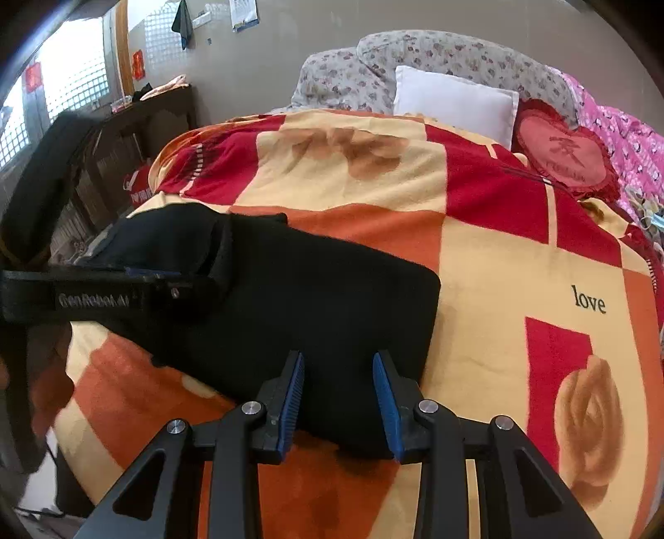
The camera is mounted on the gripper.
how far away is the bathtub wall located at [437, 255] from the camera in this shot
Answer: I can't see the bathtub wall here.
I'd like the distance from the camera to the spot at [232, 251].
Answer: 17.3 cm
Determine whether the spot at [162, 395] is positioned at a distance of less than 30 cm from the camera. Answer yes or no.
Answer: Yes
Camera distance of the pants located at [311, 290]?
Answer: 15.7 cm
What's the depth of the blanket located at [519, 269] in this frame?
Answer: 19.6 cm
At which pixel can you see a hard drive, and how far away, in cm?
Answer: This photo doesn't show any hard drive.
